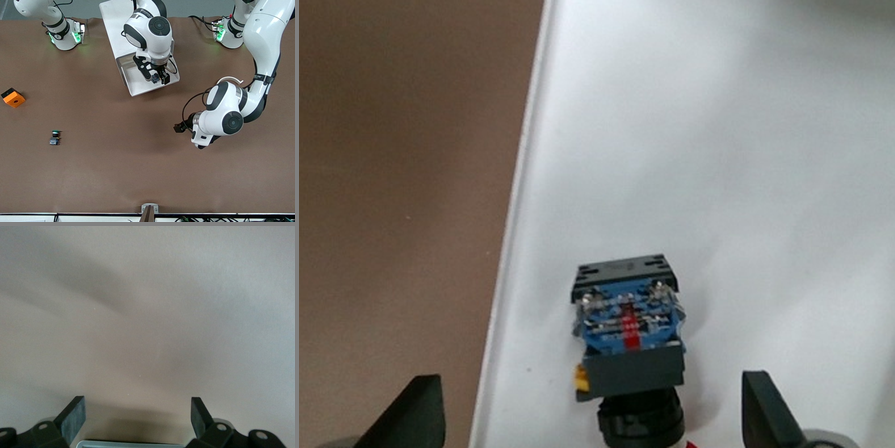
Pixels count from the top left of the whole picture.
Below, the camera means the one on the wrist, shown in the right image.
### gripper to the open white drawer at pixel (x=768, y=142) move?? left right up down fwd back
(A) right: 7.4 centimetres; up: 7.6 centimetres; forward: 6.8 centimetres (B) right: 7.4 centimetres; down: 7.6 centimetres; forward: 6.8 centimetres (C) left: 7.4 centimetres; down: 7.6 centimetres; forward: 6.8 centimetres (D) left: 7.4 centimetres; up: 7.6 centimetres; forward: 6.8 centimetres
A

### gripper to the red button at pixel (x=631, y=359) move?? left right up down fwd back
Right: 1.2 centimetres; up: 0.1 centimetres; forward: 1.5 centimetres.

